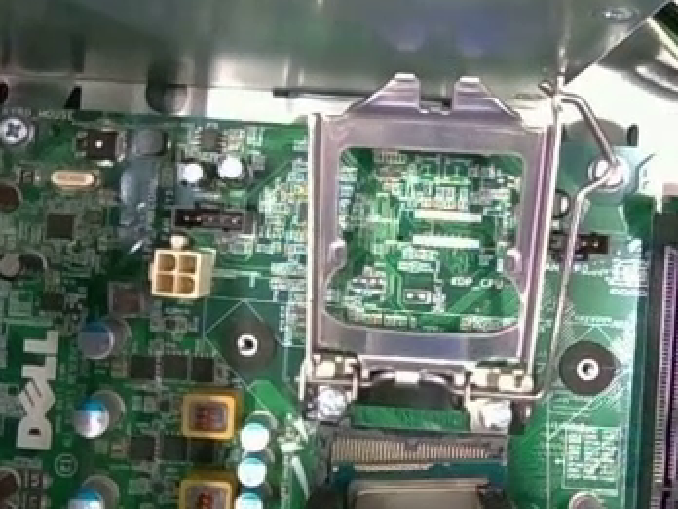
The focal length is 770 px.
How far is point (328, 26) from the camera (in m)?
0.123
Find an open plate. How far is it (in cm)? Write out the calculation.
Position in the image: (429, 350)
Endpoints: (311, 223), (545, 225)
Size in pixels = √((545 − 311)² + (225 − 223)²) = 234 px
Real size ≈ 4.7 cm
Depth = focal length × real size ÷ size in pixels = 770 × 4.7 ÷ 234 = 15.5 cm
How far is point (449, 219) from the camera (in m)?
0.173
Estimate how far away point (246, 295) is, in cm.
17.3
